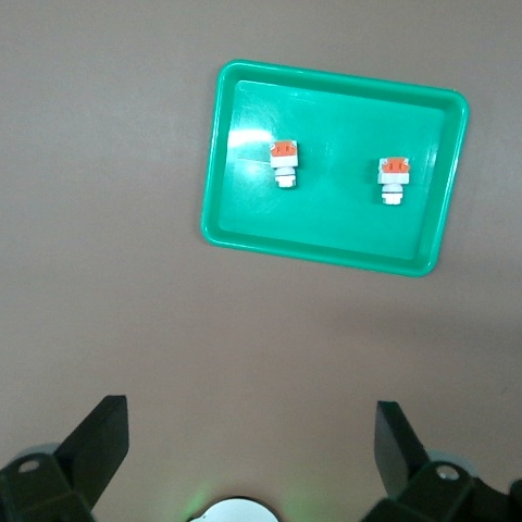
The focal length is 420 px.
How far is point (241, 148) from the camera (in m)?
0.603
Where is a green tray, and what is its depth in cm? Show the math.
Position in the image: (340, 234)
Edge pixels: (209, 151), (452, 186)
Apparent size = sqrt((452 - 209)**2 + (186 - 151)**2) = 246 px
Physical size ~ 33.8 cm
Distance = focal length * physical size / apparent size = 420 * 33.8 / 246 = 57.7 cm
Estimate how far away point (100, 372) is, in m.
0.680
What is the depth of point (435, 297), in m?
0.626
